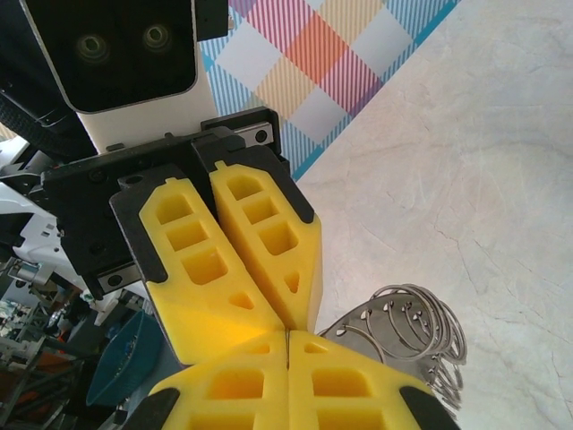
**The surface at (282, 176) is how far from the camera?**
About 123 mm.

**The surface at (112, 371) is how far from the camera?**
About 887 mm.

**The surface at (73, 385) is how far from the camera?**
About 3021 mm.

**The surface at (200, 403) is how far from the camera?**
About 60 mm.

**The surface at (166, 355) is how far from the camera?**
About 750 mm.

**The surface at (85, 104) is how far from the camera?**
About 111 mm.

